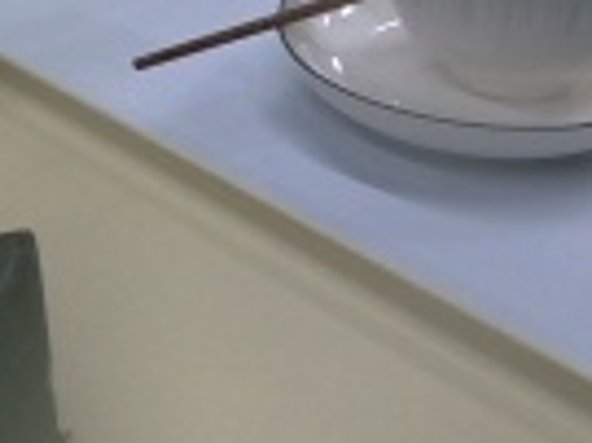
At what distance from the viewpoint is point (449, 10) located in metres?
0.343

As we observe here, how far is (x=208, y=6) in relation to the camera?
0.488 metres

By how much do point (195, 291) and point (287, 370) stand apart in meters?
0.046

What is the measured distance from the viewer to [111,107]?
40.6 cm

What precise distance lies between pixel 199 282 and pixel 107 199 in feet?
0.190

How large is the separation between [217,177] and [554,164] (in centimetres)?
13.2

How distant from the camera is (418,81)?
1.324ft

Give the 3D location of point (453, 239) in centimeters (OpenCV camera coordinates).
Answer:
(5.6, 0.6, 32.8)

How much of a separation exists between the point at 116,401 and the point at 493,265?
129 mm

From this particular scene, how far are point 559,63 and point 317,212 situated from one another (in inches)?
4.28

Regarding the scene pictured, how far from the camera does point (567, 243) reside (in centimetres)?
32.5

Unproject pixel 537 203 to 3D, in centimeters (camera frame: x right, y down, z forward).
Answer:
(9.0, -0.7, 34.5)

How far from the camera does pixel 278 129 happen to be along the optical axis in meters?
0.390

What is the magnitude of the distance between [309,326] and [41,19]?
258 mm

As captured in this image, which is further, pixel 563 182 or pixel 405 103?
pixel 405 103

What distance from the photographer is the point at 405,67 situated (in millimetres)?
411

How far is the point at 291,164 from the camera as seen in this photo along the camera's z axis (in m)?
0.370

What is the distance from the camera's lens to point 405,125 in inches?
13.75

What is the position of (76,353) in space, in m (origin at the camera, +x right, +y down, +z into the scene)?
(-0.062, 0.038, 0.285)
